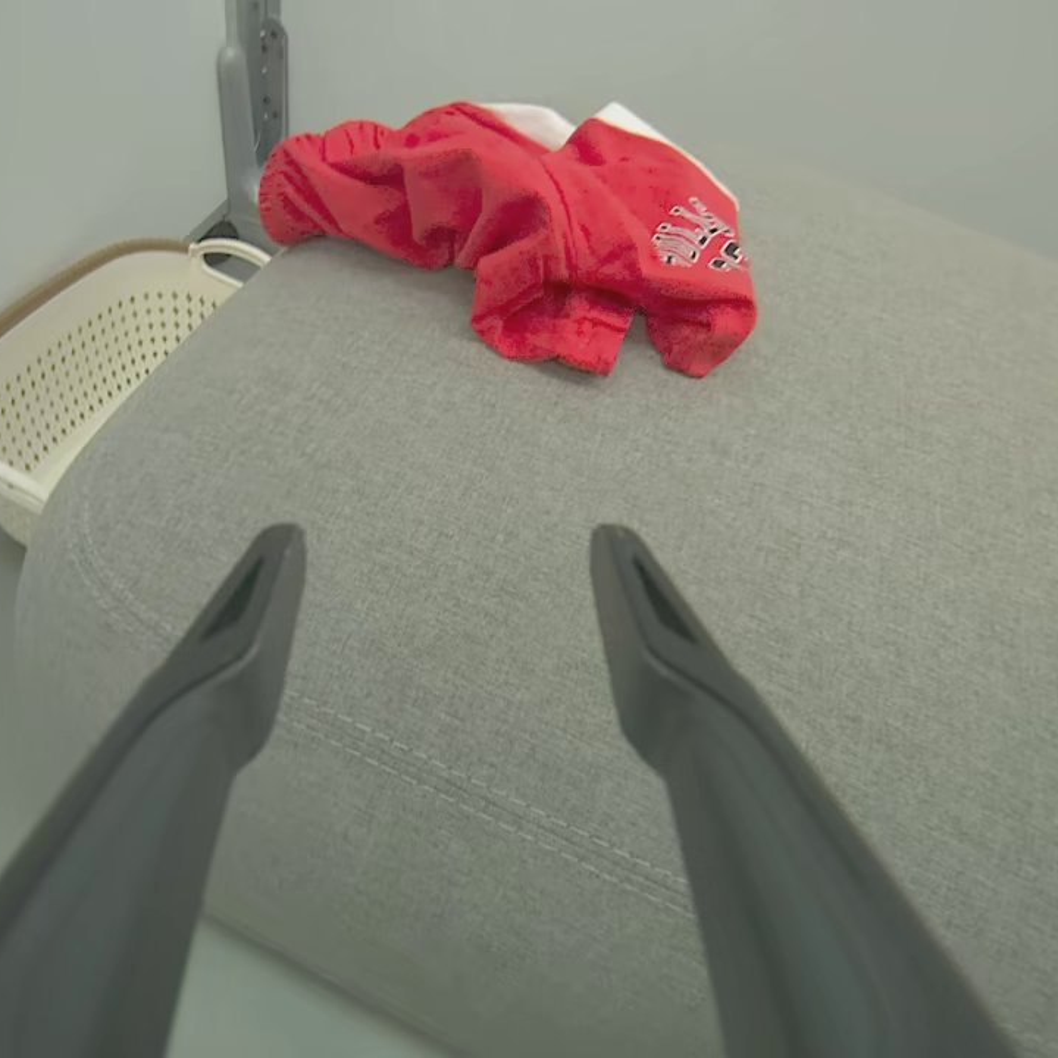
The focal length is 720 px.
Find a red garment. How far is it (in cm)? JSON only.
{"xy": [591, 232], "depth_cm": 28.1}
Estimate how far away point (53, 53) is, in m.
0.533
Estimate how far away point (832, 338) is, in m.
0.331
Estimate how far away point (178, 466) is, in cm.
26.7
